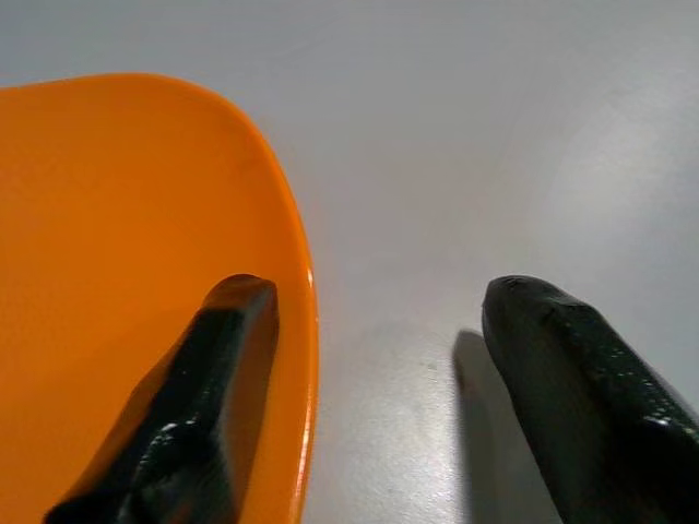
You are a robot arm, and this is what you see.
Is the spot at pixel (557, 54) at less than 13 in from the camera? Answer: yes
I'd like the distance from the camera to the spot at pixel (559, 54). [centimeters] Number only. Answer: 16.4
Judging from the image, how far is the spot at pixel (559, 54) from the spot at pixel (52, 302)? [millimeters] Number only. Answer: 189
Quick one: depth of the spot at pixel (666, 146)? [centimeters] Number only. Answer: 13.7
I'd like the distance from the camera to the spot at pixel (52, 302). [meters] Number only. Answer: 0.124
